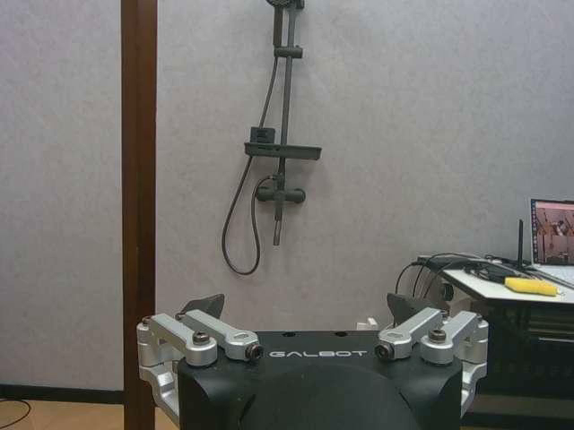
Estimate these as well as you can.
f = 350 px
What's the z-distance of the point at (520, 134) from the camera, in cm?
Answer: 137.4
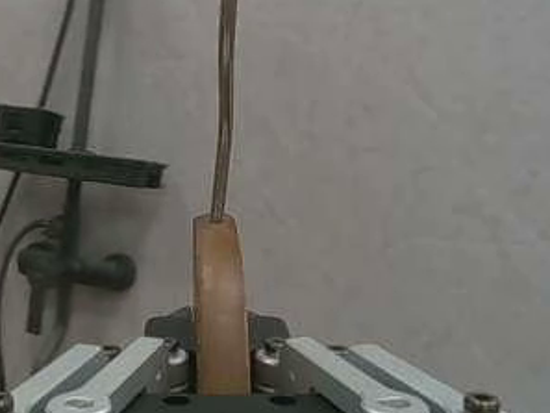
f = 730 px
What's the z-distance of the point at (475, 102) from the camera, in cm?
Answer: 105.0
